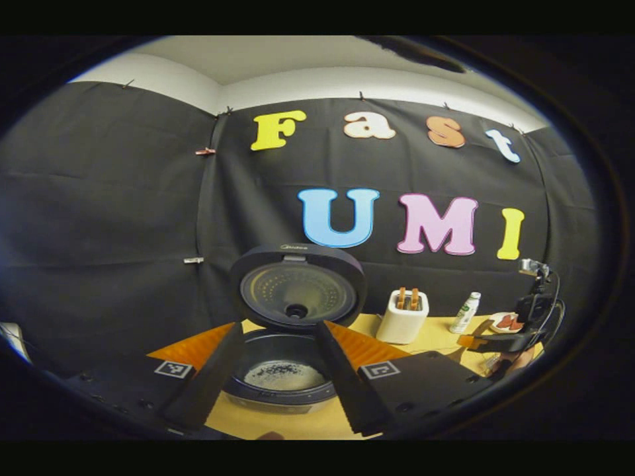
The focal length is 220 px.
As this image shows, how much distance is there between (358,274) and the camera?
326 millimetres

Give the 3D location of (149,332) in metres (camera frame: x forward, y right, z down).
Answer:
(0.709, -0.818, 0.556)

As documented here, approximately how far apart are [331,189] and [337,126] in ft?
1.169

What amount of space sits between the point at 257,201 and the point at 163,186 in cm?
48.6

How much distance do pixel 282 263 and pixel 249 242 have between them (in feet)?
2.524

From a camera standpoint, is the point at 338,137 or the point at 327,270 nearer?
the point at 327,270

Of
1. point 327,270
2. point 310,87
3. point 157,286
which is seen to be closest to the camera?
point 327,270

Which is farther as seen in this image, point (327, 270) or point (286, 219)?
point (286, 219)

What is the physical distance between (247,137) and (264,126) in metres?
0.118

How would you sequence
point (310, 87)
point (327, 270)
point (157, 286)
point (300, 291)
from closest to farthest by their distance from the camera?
1. point (327, 270)
2. point (300, 291)
3. point (157, 286)
4. point (310, 87)

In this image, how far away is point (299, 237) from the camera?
981mm

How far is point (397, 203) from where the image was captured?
0.857 meters

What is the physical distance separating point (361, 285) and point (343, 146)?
2.541 feet

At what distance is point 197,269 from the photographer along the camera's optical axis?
1.035 m

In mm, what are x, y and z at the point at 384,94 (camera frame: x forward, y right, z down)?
(823, 395, -837)

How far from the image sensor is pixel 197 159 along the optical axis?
3.131 ft

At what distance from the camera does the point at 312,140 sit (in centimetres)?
90.5

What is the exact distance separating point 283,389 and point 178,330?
3.081 ft

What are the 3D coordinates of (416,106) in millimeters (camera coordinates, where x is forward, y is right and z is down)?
(752, 520, -715)

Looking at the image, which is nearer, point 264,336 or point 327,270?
point 327,270

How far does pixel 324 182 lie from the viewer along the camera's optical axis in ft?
2.997

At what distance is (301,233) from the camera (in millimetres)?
975

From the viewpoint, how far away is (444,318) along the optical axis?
80.3cm
